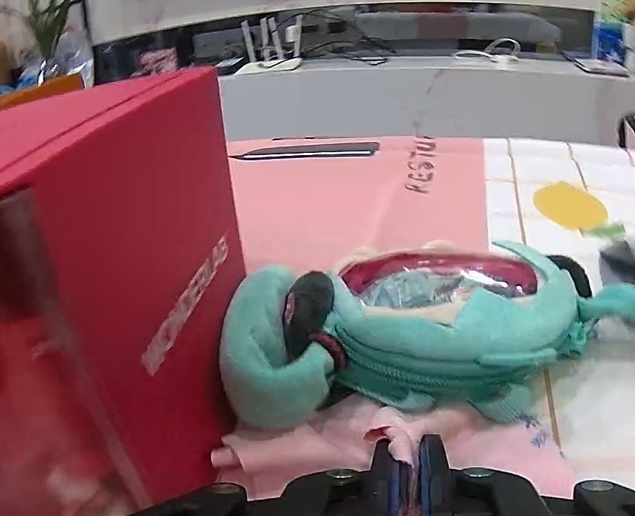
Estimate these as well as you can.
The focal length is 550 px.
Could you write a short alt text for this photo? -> A robot gripper holds pink cloth on a table, near a plush pouch and a large box.
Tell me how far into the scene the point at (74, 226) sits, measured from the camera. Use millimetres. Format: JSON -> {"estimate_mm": 103}
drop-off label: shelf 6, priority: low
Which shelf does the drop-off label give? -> Shelf 6
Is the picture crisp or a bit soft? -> A bit soft and blurry
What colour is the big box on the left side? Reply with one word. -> Red
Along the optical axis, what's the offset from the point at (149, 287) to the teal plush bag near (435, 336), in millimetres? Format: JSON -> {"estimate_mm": 34}
